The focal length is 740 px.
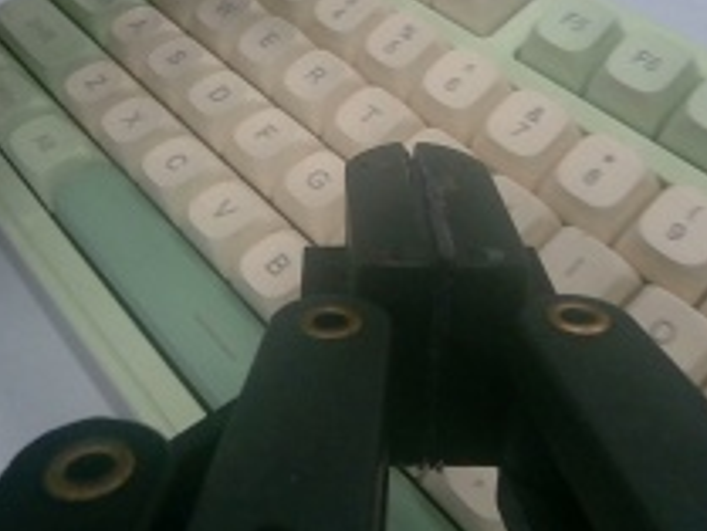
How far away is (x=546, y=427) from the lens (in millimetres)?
65

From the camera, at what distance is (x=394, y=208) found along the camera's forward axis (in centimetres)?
8.1

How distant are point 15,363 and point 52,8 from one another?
0.320 feet

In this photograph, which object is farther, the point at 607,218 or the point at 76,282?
the point at 76,282

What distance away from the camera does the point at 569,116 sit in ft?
0.490

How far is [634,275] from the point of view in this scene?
13.3 cm

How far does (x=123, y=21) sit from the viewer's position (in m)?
0.191

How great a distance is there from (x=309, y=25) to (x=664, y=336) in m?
0.111

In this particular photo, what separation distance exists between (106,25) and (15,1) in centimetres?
3.3

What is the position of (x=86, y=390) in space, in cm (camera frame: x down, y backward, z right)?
(2.8, -17.1, -6.1)

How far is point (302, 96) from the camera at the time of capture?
0.552ft

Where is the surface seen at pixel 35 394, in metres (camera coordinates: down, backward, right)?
(0.030, -0.173, -0.074)

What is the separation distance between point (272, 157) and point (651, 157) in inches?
3.12

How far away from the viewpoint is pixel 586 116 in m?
0.155

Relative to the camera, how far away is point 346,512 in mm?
50

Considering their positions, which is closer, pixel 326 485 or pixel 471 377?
pixel 326 485

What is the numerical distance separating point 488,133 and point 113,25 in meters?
0.106

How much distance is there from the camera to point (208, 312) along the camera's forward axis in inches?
5.69

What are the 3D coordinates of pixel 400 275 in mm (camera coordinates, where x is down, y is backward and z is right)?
(1, -73, 5)

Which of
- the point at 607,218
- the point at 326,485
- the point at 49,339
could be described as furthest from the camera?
the point at 49,339

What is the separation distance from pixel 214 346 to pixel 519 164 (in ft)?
0.231

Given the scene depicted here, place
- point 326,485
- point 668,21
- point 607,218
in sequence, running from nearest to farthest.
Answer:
point 326,485 < point 607,218 < point 668,21

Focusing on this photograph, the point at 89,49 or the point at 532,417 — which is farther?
the point at 89,49
